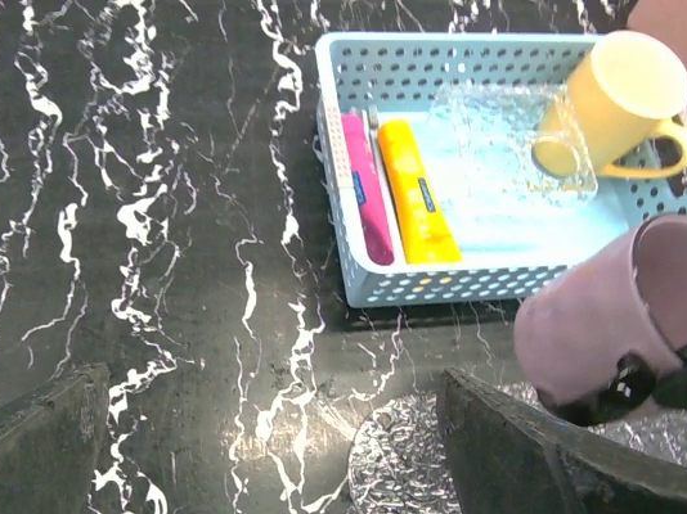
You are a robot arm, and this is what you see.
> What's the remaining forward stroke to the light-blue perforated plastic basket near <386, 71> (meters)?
0.371 meters.
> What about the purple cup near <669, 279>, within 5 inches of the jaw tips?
No.
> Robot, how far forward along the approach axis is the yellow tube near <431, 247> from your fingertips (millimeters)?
241 millimeters.
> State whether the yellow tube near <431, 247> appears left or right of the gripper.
Right.
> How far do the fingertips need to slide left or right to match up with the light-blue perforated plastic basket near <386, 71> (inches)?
Right 3.6 inches.
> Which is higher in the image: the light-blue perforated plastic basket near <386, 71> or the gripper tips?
The light-blue perforated plastic basket near <386, 71>.
